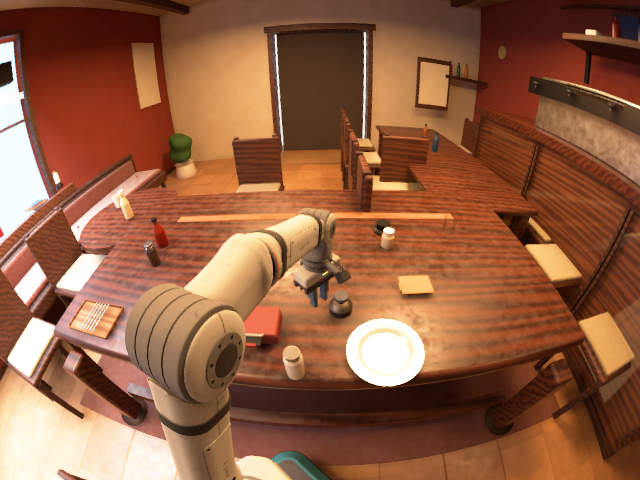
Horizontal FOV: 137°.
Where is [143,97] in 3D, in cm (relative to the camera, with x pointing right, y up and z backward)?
(-298.4, 240.9, -337.2)

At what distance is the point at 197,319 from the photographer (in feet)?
0.605

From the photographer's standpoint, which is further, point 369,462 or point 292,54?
point 292,54

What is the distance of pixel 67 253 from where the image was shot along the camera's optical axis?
144.5cm

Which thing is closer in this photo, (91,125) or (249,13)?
(91,125)

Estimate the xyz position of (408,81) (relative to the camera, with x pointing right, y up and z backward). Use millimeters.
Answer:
(1577, 2824, -4001)

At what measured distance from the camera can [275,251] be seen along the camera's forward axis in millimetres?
315

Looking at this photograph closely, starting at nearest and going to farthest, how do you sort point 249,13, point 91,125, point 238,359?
point 238,359 → point 91,125 → point 249,13

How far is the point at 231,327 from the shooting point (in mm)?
213

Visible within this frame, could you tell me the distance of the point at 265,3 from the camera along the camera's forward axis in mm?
3209

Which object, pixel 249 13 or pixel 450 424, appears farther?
pixel 249 13

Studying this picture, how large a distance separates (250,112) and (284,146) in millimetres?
979

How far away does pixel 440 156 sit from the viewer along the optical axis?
2514 mm

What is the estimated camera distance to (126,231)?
1.477 meters

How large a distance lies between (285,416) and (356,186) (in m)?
1.494

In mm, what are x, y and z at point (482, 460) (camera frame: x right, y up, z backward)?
(892, -1211, -912)

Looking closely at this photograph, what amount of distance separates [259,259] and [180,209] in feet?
5.420

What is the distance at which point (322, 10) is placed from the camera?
330.8cm

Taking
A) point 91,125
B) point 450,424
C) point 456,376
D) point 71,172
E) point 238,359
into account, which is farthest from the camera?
point 91,125

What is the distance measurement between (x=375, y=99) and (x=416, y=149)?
2.651m

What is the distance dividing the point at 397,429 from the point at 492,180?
2138mm

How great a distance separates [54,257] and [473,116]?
6353 mm

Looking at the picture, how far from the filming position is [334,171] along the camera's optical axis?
4.095 metres
